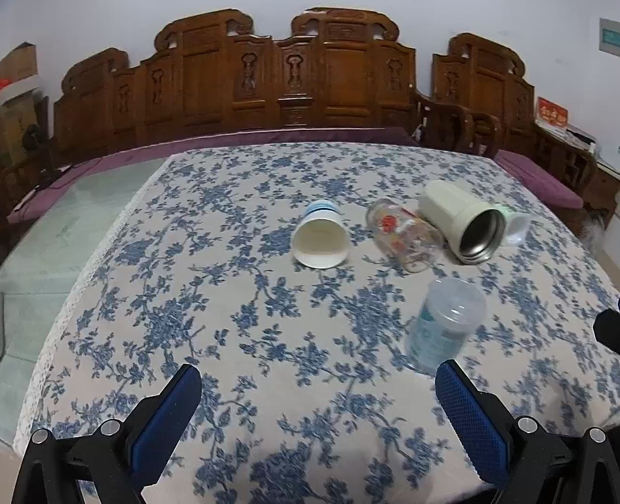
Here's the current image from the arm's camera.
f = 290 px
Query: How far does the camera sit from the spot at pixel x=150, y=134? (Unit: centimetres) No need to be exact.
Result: around 129 cm
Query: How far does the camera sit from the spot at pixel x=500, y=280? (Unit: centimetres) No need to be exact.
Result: around 35 cm
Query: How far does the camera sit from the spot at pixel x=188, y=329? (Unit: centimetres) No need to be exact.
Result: around 29 cm
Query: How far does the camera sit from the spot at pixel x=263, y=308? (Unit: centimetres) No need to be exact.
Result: around 32 cm
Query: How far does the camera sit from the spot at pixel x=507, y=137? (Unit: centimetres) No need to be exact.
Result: around 131 cm
